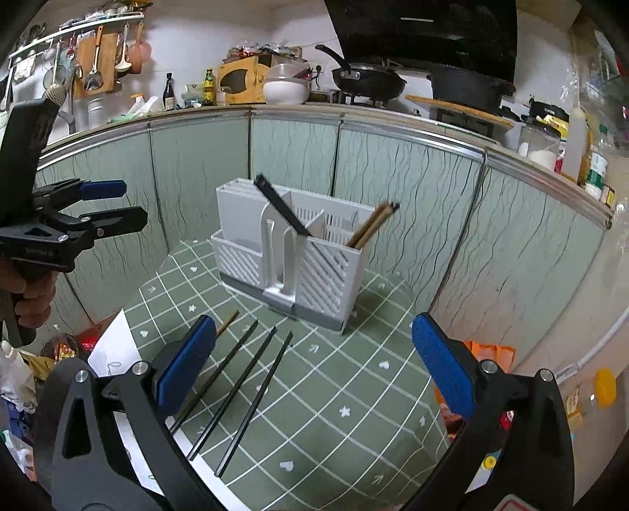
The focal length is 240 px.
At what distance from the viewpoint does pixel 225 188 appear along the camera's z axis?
359mm

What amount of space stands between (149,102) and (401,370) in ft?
3.293

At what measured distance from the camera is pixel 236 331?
35.4 cm

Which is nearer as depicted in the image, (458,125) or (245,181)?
(245,181)

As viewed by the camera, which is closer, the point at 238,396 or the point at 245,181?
the point at 238,396

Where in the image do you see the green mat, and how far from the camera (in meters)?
(334, 393), 0.280 meters

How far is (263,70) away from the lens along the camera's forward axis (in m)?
0.978

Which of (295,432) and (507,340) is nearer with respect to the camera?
(295,432)

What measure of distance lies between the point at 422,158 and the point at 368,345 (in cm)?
51.2

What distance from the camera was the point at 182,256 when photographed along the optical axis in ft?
1.594

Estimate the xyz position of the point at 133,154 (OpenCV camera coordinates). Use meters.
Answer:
(-0.603, -0.326, 0.600)

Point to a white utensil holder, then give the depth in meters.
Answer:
(291, 252), 0.319 meters

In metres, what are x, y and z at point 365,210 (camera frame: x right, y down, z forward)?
(0.075, -0.056, 0.329)

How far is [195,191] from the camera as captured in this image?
880mm

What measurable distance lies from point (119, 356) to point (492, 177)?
86.4 centimetres

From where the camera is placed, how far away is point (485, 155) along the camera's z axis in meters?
0.460

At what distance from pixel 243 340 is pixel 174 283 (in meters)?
0.201

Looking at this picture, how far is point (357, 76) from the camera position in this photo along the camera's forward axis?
0.738 meters

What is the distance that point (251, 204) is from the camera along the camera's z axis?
337mm
